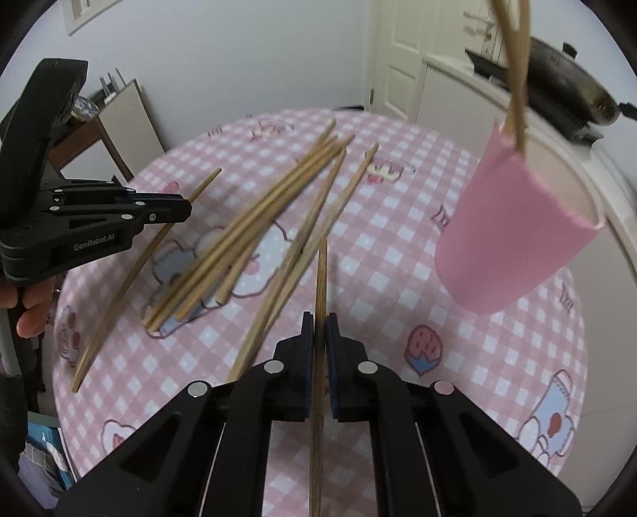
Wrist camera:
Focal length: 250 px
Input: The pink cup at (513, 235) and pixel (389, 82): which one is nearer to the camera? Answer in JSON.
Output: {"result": "pink cup at (513, 235)"}
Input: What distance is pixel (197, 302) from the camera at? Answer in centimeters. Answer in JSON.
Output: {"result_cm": 15.5}
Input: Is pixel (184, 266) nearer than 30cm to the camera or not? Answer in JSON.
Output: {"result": true}
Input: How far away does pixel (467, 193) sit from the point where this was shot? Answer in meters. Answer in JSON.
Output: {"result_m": 0.128}
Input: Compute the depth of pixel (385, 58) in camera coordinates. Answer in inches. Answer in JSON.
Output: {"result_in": 40.5}
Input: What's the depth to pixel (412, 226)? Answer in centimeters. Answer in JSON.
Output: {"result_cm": 18.8}
